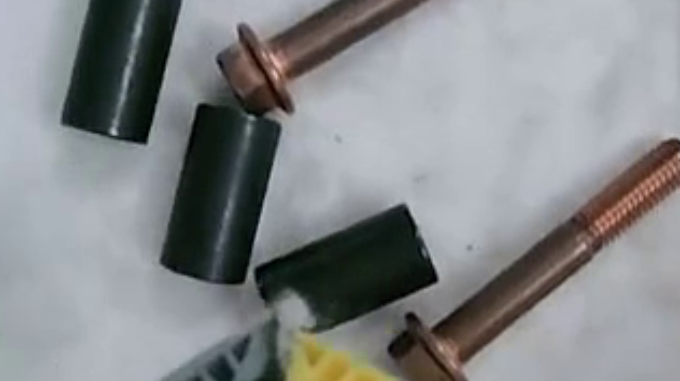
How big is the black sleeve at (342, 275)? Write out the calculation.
True span ≈ 2.5 cm
Edge pixels: (296, 296), (422, 241)
Span in the image = √((422 - 296)² + (296 - 241)²) = 137 px
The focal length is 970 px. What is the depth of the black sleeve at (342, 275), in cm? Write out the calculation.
Distance = focal length × true span / span in the image = 970 × 2.5 / 137 = 17.7 cm
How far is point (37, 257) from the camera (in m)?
0.192
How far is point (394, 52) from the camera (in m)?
0.189
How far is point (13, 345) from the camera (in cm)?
19.3
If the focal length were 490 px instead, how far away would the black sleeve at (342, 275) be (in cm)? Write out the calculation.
Distance = focal length × true span / span in the image = 490 × 2.5 / 137 = 8.9 cm
